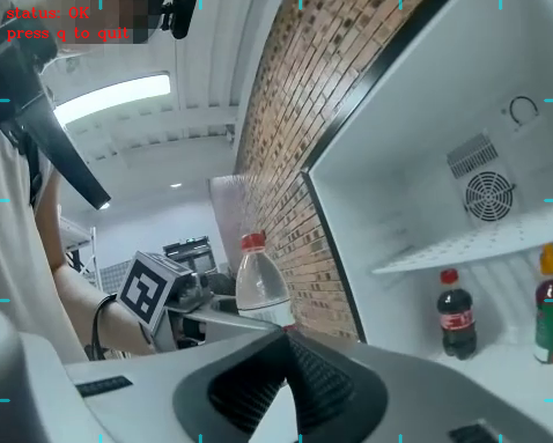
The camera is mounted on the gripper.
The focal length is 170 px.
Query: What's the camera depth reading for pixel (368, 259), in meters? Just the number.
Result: 0.270
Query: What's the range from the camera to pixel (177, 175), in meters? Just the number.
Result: 2.139
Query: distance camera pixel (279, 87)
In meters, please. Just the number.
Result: 0.924
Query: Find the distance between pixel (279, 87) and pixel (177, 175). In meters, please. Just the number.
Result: 1.801
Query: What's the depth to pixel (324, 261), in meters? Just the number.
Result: 0.882
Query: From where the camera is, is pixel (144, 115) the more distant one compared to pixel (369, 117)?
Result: Yes
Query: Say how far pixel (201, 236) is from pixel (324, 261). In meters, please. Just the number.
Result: 4.428
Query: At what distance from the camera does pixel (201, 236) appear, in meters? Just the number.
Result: 4.643
